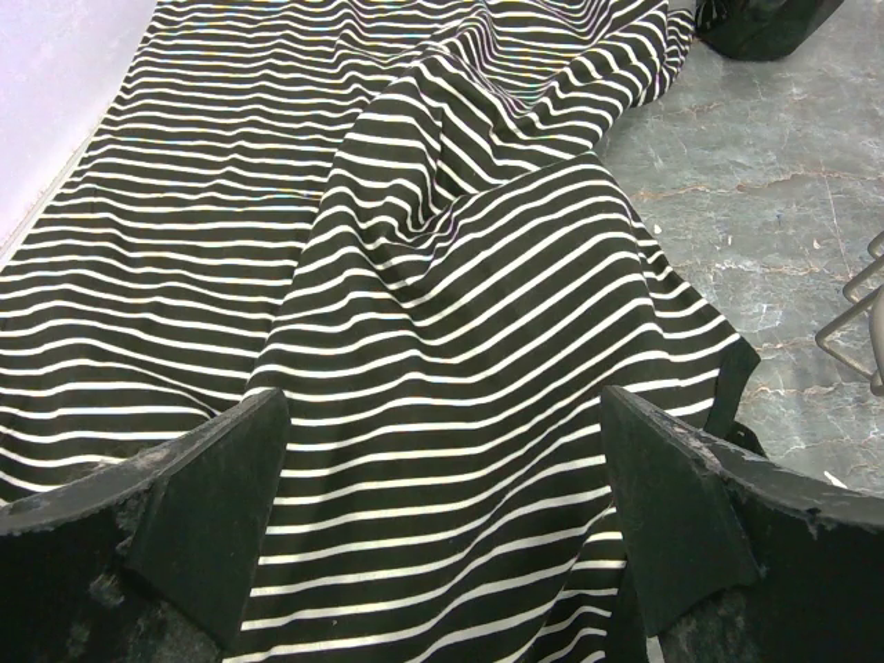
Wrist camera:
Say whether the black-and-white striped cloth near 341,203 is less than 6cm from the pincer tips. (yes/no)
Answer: no
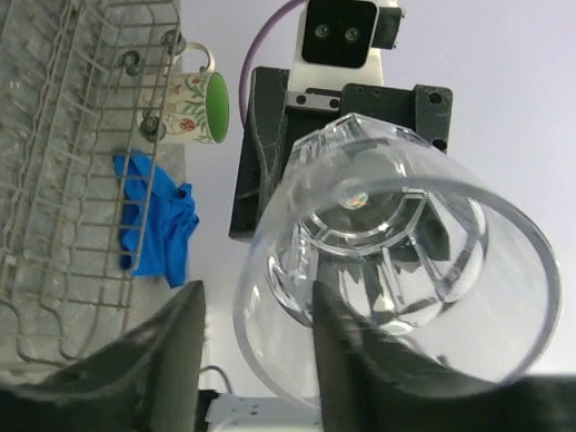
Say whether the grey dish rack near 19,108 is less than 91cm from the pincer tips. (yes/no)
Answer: yes
